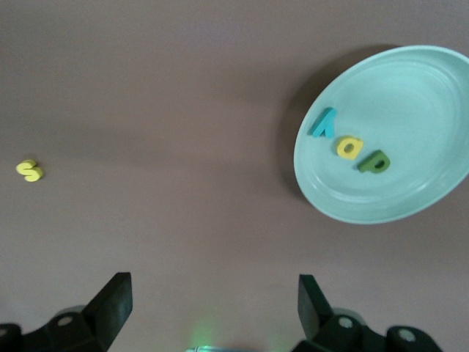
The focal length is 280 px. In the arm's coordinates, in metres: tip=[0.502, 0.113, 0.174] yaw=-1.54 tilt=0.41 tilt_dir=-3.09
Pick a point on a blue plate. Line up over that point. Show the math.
Blue plate: pixel (401, 100)
Going straight down, the gripper lands at: (223, 150)
Offset right in the picture ≈ 0.183 m
Offset up in the picture ≈ 0.056 m
Picture right, in the arm's axes = (cos(yaw), sin(yaw)) = (cos(-1.54), sin(-1.54)) = (0.031, -1.000)
Picture up, in the arm's axes = (-sin(yaw), cos(yaw)) = (1.000, 0.031)
Move = offset right × picture right + offset up × picture up = 0.183 × (0.031, -1.000) + 0.056 × (1.000, 0.031) = (0.062, -0.181) m
New position = tip + move = (0.502, 0.113) + (0.062, -0.181) = (0.564, -0.068) m
Distance to move = √(0.062² + (-0.181)²) = 0.191 m
Lined up before moving (within 0.02 m)? 0.191 ≥ 0.02, so no
